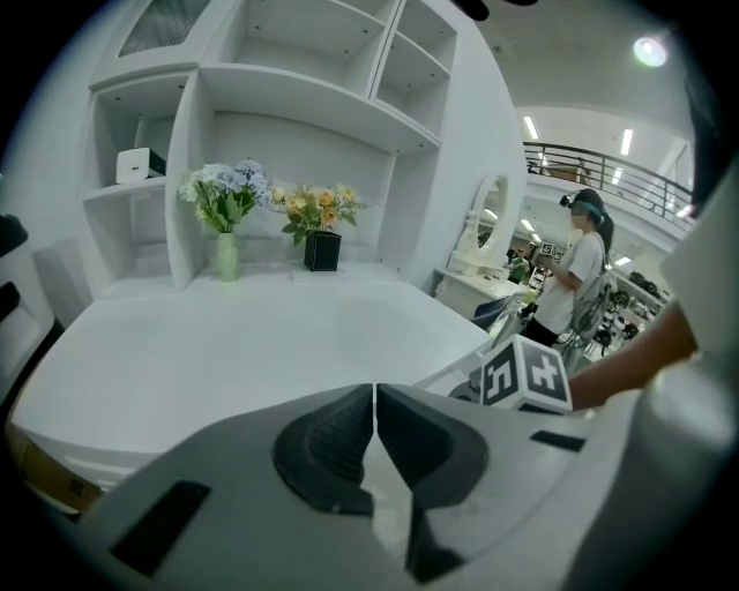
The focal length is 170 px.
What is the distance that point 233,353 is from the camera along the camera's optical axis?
0.202 m

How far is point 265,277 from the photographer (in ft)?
1.489

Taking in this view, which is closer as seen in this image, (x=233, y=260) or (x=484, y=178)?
(x=233, y=260)

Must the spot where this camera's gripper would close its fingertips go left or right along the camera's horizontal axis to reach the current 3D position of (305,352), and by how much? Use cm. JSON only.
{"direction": "left", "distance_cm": 10.7}

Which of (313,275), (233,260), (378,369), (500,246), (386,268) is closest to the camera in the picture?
(378,369)

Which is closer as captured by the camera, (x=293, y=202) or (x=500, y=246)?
(x=293, y=202)

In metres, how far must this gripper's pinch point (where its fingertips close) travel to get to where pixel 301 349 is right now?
0.181

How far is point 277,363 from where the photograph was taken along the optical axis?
0.212m

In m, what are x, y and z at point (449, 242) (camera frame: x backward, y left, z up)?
(-1.092, -0.529, 0.363)

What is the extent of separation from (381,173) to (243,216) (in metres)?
0.579

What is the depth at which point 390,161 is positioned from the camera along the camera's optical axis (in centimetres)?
64.1

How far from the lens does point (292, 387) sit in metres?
0.185

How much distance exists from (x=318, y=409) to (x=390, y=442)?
5.4 cm

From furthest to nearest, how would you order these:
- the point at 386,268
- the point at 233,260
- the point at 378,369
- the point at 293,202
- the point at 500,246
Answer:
the point at 500,246 → the point at 386,268 → the point at 233,260 → the point at 293,202 → the point at 378,369

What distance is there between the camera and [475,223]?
107.8 centimetres

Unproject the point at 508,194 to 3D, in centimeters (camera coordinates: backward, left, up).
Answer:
(-112.9, -117.1, 87.4)

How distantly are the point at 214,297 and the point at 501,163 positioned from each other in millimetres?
1928

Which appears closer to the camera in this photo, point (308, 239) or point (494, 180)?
point (308, 239)

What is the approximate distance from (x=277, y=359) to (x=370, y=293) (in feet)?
1.041

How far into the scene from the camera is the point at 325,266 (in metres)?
0.543

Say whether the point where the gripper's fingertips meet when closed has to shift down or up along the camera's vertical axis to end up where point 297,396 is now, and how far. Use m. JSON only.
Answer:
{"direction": "down", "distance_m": 0.062}

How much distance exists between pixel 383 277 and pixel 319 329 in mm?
393

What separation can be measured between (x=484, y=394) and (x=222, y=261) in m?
0.561

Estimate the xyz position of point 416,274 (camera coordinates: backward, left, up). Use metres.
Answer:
(-1.061, -0.279, 0.139)

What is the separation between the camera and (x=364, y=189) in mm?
655

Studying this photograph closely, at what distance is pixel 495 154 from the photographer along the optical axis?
0.929 metres

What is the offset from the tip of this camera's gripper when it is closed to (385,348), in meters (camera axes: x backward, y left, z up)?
(-0.183, -0.015, -0.036)
